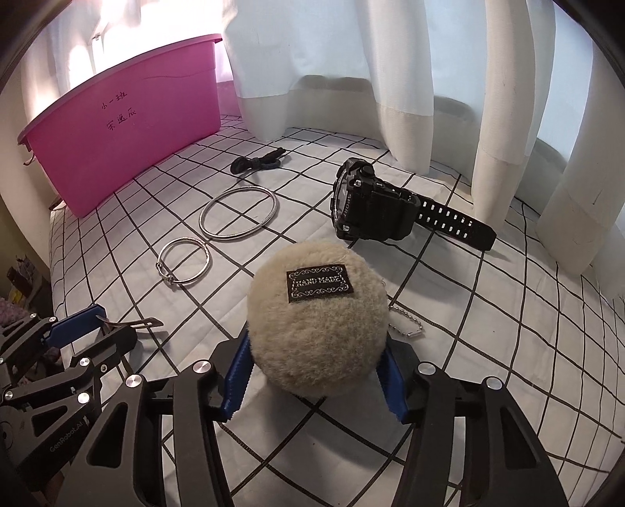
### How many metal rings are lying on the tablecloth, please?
There are two metal rings on the tablecloth.

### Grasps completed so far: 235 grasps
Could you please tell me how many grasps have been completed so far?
235 grasps

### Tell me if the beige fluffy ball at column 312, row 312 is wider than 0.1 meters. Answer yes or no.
no

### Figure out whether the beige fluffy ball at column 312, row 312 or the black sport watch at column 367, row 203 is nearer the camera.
the beige fluffy ball

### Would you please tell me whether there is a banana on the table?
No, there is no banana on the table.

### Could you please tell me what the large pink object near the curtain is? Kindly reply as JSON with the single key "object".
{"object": "plastic tub"}

